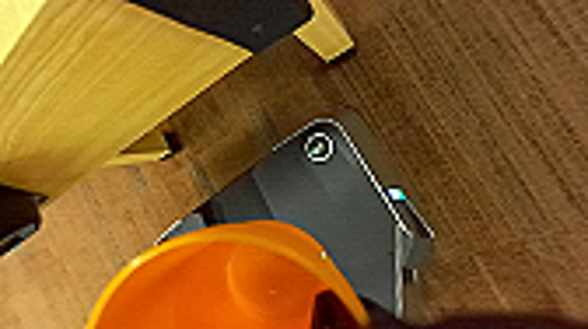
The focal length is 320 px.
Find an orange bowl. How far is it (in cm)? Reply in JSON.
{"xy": [229, 281], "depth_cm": 16.2}
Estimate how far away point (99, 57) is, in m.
0.175
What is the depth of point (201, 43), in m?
0.206
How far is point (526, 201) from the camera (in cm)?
71.9
